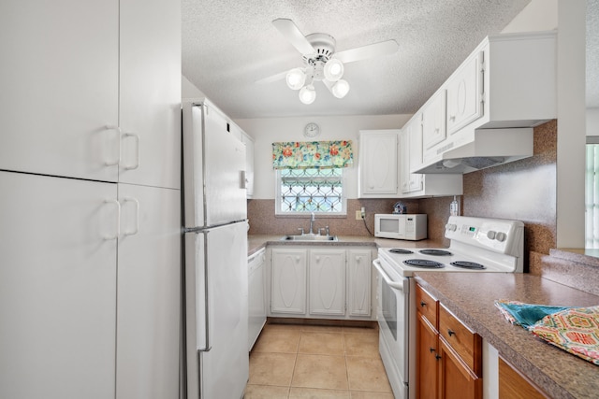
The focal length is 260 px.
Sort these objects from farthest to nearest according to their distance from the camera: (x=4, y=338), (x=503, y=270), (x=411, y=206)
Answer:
(x=411, y=206), (x=503, y=270), (x=4, y=338)

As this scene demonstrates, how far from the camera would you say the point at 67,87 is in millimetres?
635

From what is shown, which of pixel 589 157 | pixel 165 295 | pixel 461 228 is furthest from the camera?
pixel 589 157

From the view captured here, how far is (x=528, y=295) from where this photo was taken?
3.58 feet

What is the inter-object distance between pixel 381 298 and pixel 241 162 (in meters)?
1.58

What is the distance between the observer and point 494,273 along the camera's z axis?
1.47m

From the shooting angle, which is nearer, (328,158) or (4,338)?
(4,338)

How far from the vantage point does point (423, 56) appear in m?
2.05

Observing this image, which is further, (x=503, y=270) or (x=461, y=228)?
(x=461, y=228)

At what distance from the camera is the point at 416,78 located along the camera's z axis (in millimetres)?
2396

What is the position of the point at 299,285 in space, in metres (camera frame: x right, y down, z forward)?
(0.01, 0.94, 2.88)

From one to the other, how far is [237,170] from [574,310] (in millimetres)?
1600

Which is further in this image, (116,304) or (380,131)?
(380,131)

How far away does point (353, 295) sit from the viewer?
2822 mm

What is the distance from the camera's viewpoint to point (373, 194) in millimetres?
3111

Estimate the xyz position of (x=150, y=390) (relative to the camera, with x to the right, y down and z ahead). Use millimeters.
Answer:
(-535, 684, 943)

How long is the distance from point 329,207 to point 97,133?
9.62ft

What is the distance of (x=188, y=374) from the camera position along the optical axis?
1.17 m

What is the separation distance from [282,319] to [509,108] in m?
2.74

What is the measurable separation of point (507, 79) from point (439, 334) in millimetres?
1286

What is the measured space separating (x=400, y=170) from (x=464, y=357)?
2.29 m

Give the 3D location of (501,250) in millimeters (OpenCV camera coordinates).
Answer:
(1166, 298, 1522)

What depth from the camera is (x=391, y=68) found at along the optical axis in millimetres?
2225
